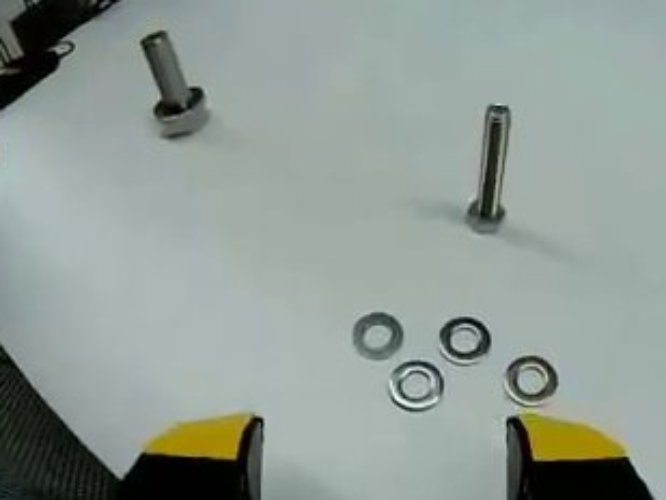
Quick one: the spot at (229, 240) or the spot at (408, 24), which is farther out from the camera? the spot at (408, 24)
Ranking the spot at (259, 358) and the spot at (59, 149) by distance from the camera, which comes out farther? the spot at (59, 149)
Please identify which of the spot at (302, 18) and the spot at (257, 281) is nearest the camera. the spot at (257, 281)
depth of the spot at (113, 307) 203 mm
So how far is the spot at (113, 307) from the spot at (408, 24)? 296 mm
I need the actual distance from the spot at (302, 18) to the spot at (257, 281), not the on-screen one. 281 mm
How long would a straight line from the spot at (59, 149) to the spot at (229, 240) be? 209 mm
